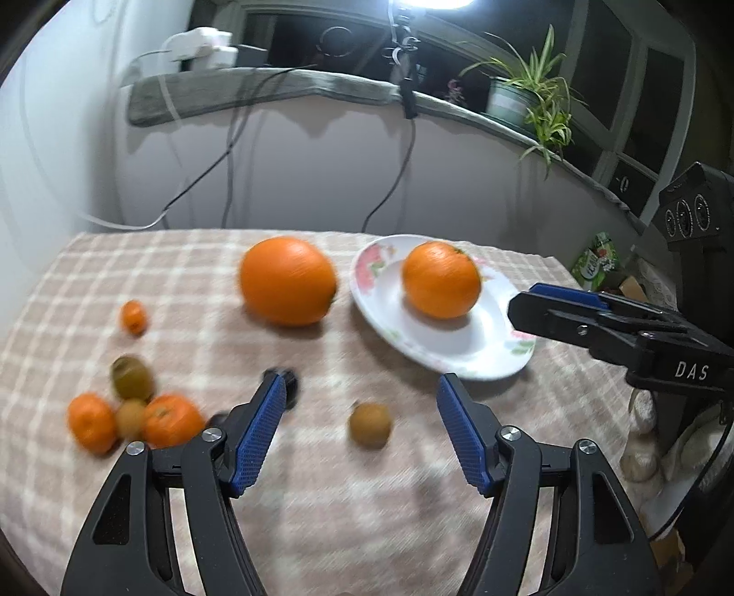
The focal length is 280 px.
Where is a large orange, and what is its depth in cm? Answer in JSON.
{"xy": [442, 280], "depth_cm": 21.5}
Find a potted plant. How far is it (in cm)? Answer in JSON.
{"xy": [528, 96], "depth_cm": 38.6}
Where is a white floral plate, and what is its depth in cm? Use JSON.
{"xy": [486, 353], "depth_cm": 22.1}
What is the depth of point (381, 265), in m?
0.264
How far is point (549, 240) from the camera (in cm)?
63.0
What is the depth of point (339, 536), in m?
0.113
